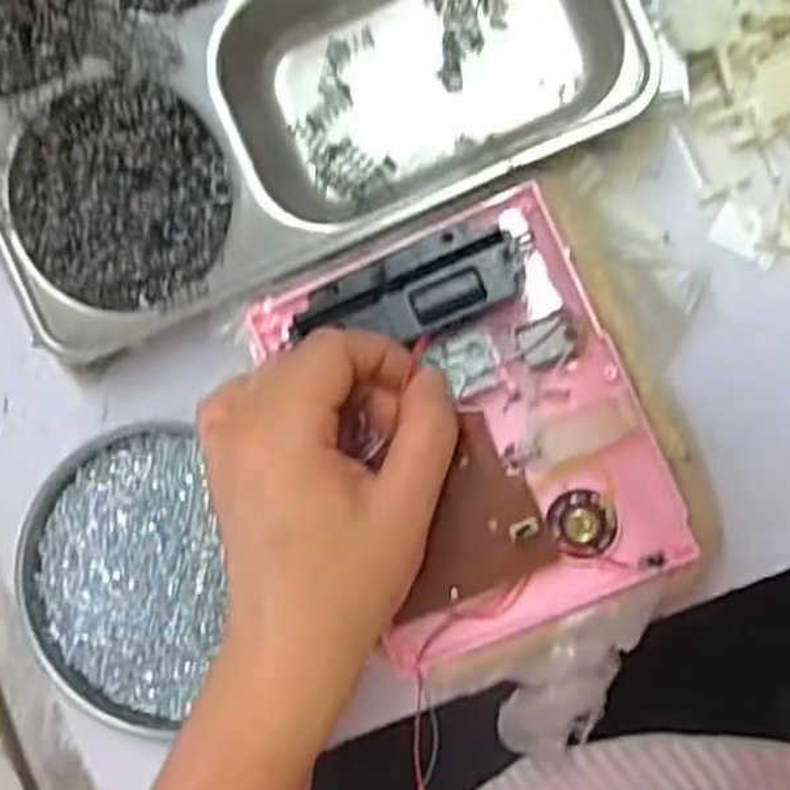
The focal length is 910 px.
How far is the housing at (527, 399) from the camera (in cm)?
36.1
